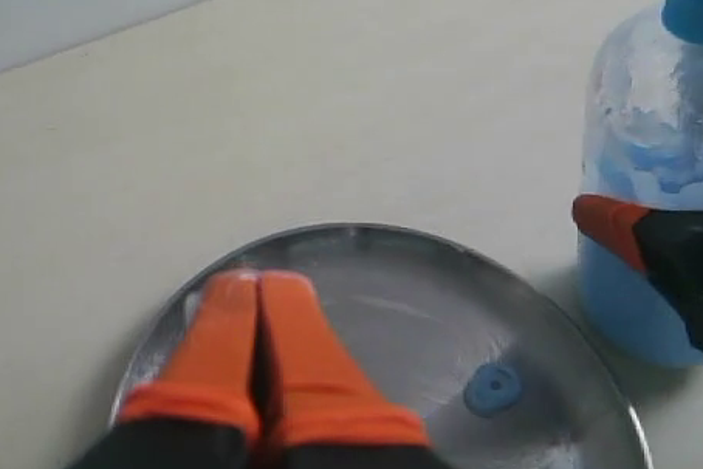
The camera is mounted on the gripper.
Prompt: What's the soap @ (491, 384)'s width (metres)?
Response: About 0.030 m

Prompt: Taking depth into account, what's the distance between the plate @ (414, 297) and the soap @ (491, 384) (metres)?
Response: About 0.062 m

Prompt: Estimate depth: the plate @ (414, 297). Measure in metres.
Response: About 0.436 m

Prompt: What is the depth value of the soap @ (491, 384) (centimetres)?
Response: About 39.8 cm

